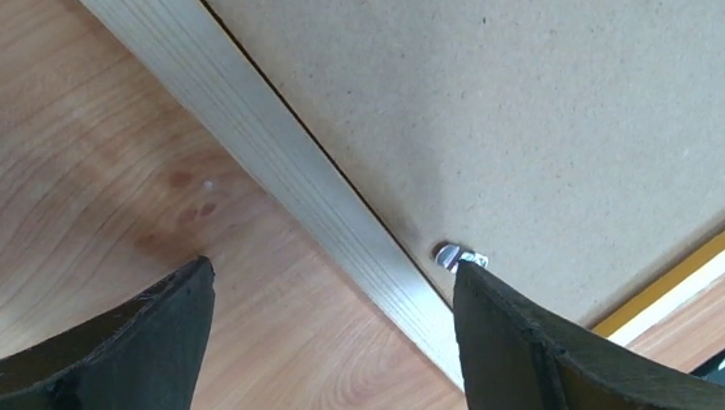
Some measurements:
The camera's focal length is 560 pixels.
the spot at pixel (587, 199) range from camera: 187 mm
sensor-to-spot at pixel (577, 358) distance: 86 mm
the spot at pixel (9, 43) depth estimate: 103 mm
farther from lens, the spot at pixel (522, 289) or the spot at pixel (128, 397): the spot at pixel (522, 289)
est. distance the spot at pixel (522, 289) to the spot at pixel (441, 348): 35 mm
